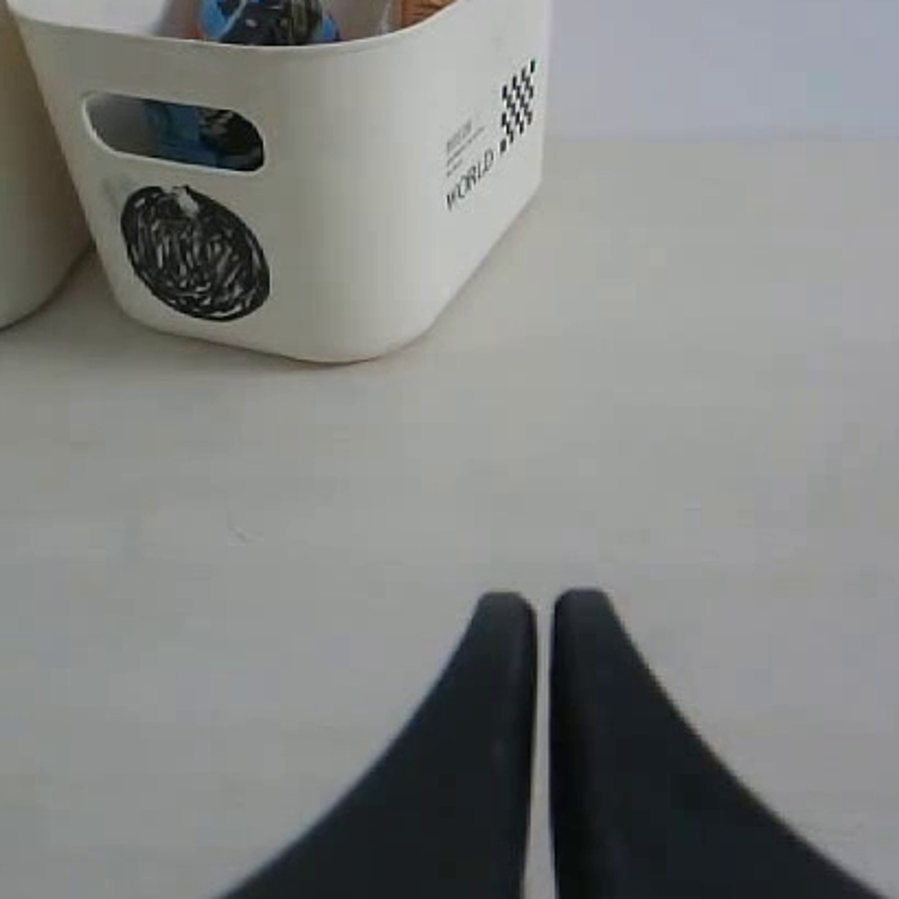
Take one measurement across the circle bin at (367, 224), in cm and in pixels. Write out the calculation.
Real size ≈ 23.5 cm
Edge pixels: (55, 130), (544, 130)
Size in the image = 544 − 55 = 489 px
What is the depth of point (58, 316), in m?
0.503
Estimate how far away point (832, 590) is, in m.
0.361
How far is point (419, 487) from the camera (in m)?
0.404
